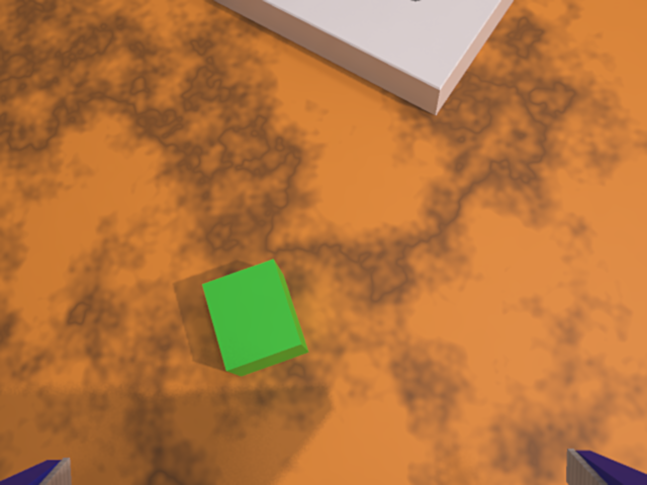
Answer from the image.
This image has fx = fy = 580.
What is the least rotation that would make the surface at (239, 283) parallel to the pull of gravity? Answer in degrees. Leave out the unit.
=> 90
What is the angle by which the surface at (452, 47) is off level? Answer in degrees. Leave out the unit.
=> 0
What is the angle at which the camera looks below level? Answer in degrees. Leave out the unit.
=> 71
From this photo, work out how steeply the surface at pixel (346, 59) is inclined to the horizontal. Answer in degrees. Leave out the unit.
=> 90
